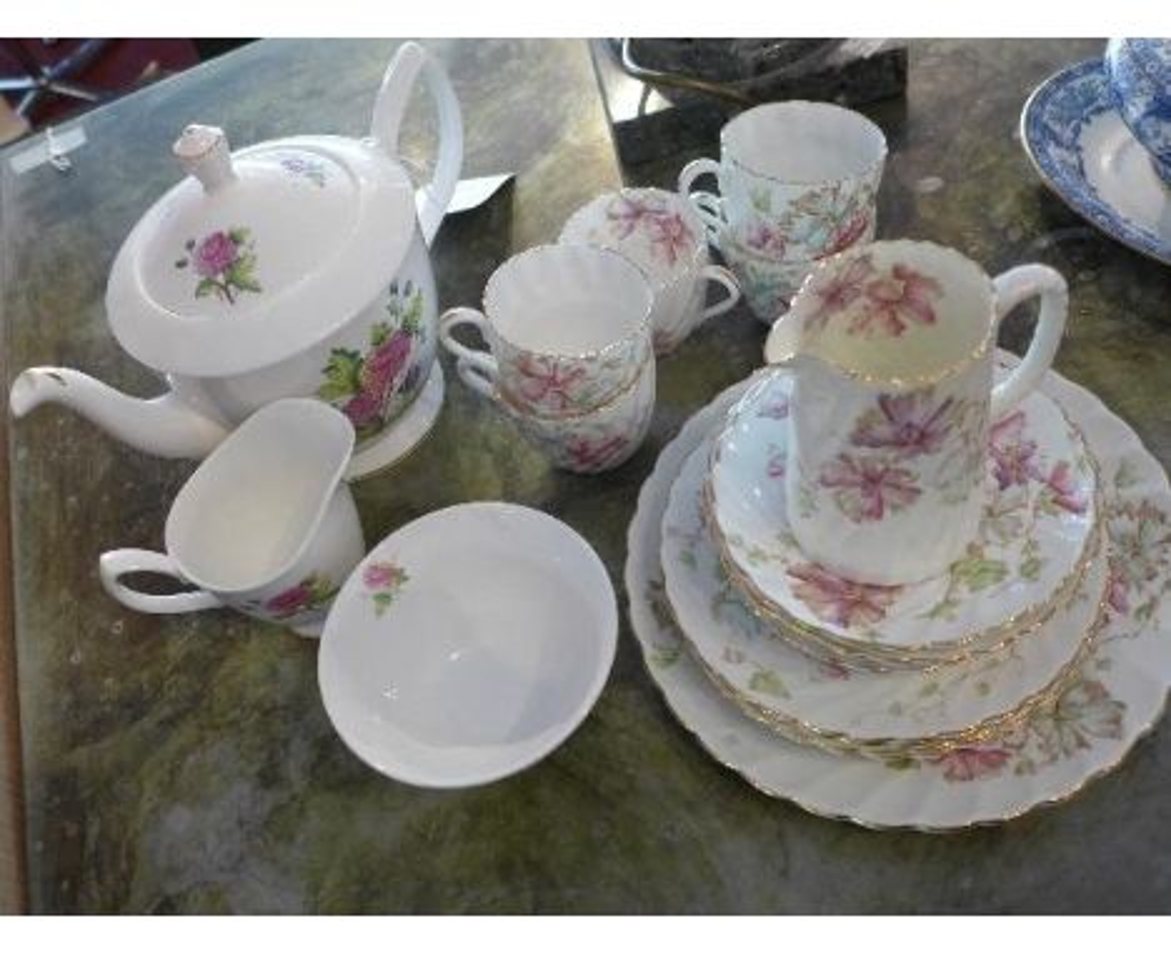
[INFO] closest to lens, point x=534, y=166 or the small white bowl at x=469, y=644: small white bowl at x=469, y=644
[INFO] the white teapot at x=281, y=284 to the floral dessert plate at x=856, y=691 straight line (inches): 11.0
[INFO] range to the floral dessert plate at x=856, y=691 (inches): 24.3
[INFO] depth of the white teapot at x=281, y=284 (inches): 26.5
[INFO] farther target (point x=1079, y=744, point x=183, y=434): point x=183, y=434
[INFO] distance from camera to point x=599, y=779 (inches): 25.6
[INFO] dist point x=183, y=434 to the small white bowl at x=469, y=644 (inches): 6.0
